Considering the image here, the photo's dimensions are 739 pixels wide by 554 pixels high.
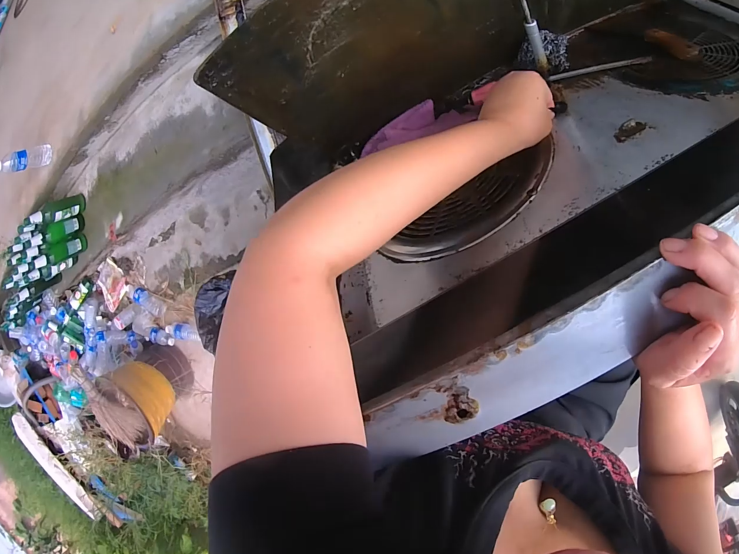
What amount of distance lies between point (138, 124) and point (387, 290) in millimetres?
945

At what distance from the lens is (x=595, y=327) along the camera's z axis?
0.531ft

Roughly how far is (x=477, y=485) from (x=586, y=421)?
0.36m

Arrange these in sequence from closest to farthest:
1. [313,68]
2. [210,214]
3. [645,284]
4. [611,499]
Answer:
[645,284] → [611,499] → [313,68] → [210,214]

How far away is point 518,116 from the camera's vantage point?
0.27 meters

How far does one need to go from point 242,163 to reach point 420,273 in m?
0.84

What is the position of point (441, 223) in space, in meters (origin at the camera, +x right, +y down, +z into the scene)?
(0.071, -0.053, 0.356)

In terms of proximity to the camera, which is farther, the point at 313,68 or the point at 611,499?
the point at 313,68

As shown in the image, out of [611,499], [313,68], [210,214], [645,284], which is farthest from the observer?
[210,214]

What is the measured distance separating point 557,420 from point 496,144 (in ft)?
1.25

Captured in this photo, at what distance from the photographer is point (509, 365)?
0.587ft

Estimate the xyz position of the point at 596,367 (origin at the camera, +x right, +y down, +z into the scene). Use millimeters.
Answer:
(128, 53, 173)

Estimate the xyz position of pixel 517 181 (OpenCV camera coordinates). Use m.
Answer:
(0.141, -0.095, 0.322)

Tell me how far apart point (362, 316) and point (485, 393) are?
172 millimetres

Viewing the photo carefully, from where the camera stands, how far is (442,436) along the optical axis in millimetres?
210

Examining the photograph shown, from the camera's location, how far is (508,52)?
395 millimetres

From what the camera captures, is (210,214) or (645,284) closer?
(645,284)

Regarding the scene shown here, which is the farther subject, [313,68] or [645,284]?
[313,68]

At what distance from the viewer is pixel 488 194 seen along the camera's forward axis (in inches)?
13.24

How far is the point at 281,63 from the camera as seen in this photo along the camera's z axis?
0.30 metres

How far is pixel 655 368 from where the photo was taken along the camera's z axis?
5.68 inches

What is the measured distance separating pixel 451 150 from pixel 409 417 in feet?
0.61

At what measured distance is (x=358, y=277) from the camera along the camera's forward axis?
1.260 ft
